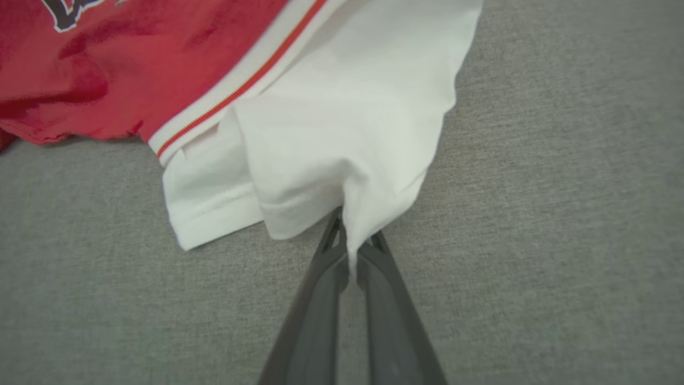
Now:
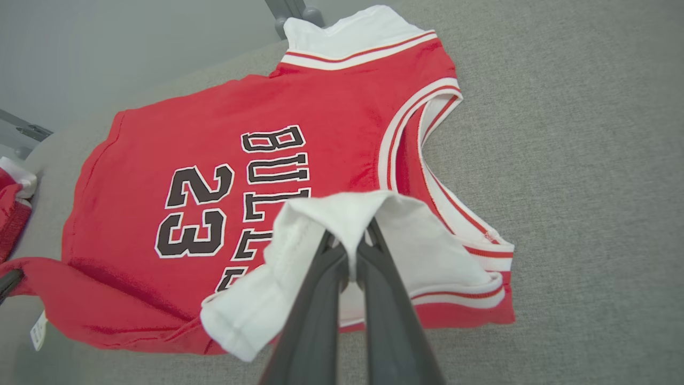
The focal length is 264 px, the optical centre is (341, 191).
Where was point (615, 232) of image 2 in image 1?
[614, 38]
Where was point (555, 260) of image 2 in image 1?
[550, 65]
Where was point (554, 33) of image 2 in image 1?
out of view
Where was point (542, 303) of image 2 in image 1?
[540, 109]
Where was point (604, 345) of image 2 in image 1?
[626, 149]
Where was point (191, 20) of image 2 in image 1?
out of view
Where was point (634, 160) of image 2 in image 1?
out of view
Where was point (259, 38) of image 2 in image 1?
out of view
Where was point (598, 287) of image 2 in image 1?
[606, 89]
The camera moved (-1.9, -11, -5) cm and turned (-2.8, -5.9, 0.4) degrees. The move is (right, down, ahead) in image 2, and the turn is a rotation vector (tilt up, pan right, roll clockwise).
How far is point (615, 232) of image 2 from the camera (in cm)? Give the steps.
Same point in image 1: (614, 38)
Lens distortion: too large to triangulate
Depth by eye ≈ 15.6 cm
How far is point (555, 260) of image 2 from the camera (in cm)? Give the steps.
Same point in image 1: (550, 65)
Lens distortion: small
Without the rotation = (550, 65) rotated by (2.8, 5.9, -0.4) degrees = (604, 34)
Parallax in y = 34 - 260 = -226 px
Pixels from centre = 34 - 191 = -157 px
Depth = (focal length * move down - pixels from centre * move ahead) / parallax = (264 * (-11) - (-157) * (-5)) / (-226) = (-2904 - 785) / (-226) = -3689 / (-226) = 16.3 cm
